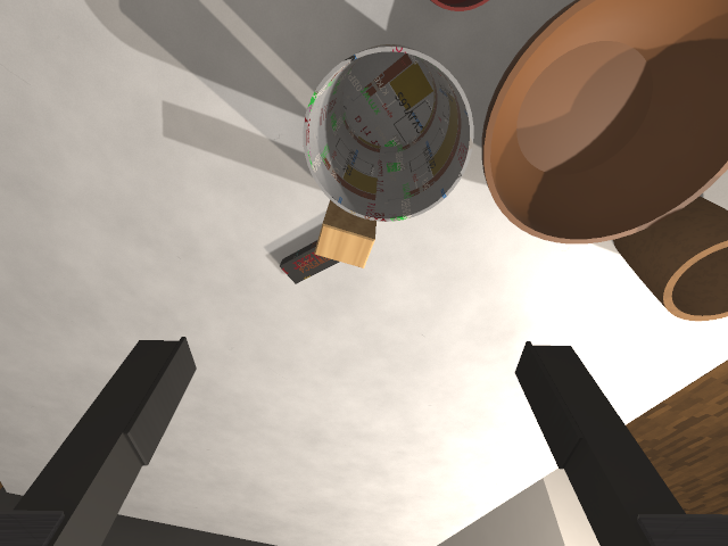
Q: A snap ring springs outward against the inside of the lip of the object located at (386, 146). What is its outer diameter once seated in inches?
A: 2.4
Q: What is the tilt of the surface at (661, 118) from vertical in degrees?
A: 52
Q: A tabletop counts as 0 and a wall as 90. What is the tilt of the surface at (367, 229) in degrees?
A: 90
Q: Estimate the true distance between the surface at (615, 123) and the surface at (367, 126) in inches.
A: 5.6
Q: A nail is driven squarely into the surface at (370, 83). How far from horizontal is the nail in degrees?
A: 90
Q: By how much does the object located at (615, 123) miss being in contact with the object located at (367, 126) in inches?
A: 0.7
